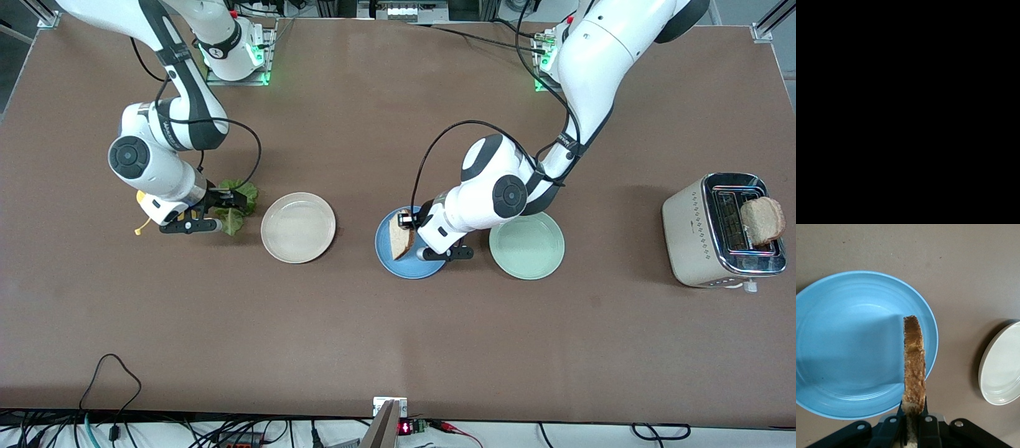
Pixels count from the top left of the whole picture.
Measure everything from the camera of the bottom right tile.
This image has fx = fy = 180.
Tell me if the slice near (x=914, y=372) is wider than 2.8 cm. No.
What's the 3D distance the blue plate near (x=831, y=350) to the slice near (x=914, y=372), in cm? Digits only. 15.6
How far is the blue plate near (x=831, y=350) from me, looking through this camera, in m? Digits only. 0.226
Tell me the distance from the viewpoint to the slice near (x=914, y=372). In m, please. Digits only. 0.117
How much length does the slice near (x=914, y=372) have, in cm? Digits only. 7.4
